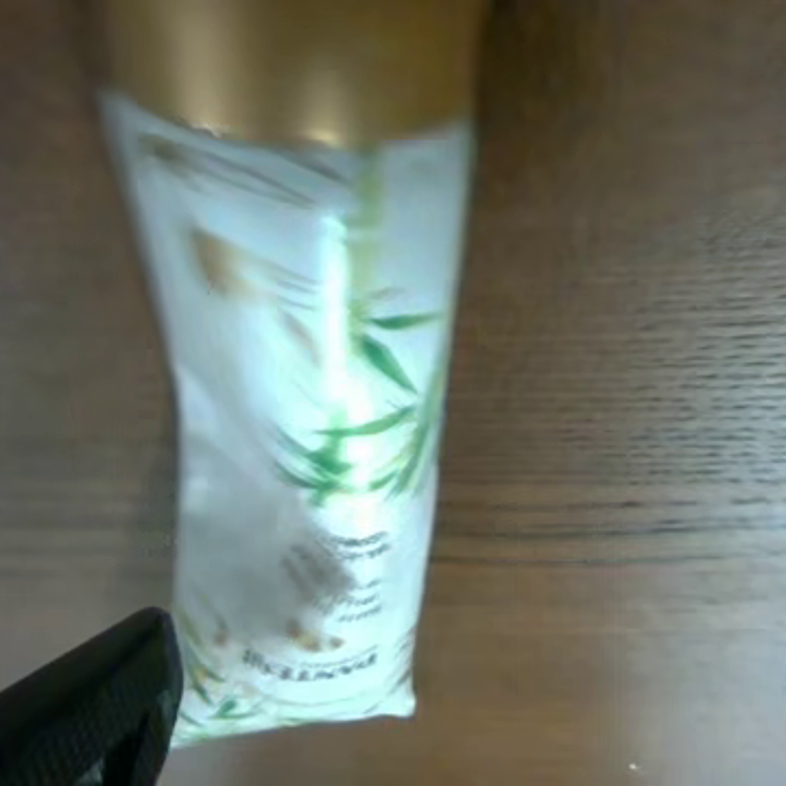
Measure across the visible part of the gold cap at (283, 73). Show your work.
Real size: about 6.5 cm
Edges: (108, 73), (474, 73)
Size in the image = 474 - 108 = 366 px
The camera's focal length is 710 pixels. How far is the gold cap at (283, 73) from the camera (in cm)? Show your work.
Depth = focal length * real size / size in the image = 710 * 6.5 / 366 = 12.6 cm
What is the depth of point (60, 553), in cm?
19.4
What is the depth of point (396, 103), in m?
0.120
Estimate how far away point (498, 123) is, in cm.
12.8
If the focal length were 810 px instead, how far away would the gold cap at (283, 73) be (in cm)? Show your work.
Depth = focal length * real size / size in the image = 810 * 6.5 / 366 = 14.4 cm
